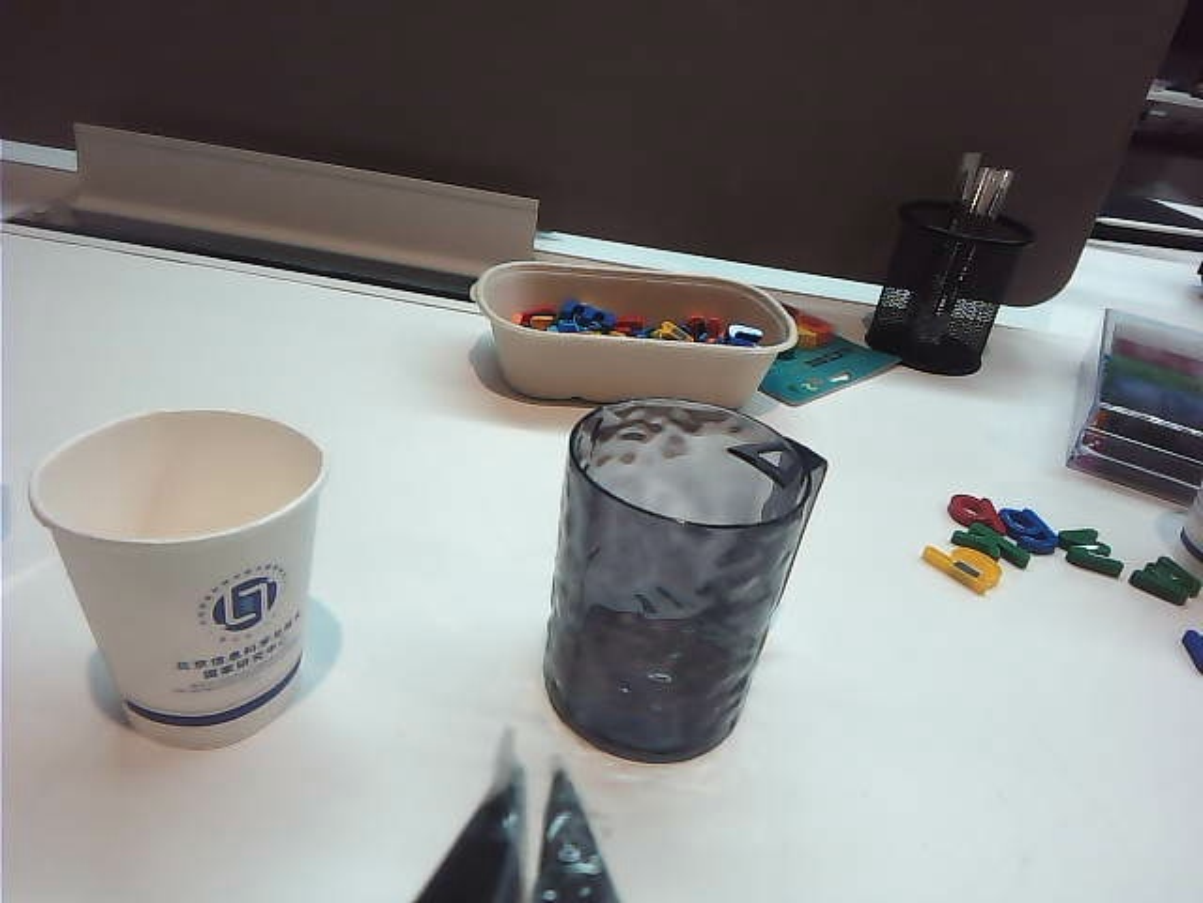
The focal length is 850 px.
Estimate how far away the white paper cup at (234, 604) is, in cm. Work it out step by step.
Actual size ≈ 10.1 cm
Edges: (147, 414), (282, 708)
Size in the image = sqrt((282 - 147)^2 + (708 - 414)^2) = 324 px
Distance from the camera = focal length * actual size / size in the image = 850 * 10.1 / 324 = 26.5 cm
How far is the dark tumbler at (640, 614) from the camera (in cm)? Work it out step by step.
Actual size ≈ 12.0 cm
Edges: (594, 744), (714, 407)
Size in the image = sqrt((714 - 594)^2 + (744 - 407)^2) = 358 px
Distance from the camera = focal length * actual size / size in the image = 850 * 12.0 / 358 = 28.5 cm
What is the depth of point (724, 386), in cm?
48.8
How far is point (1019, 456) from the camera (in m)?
0.506
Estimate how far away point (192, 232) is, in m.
0.644
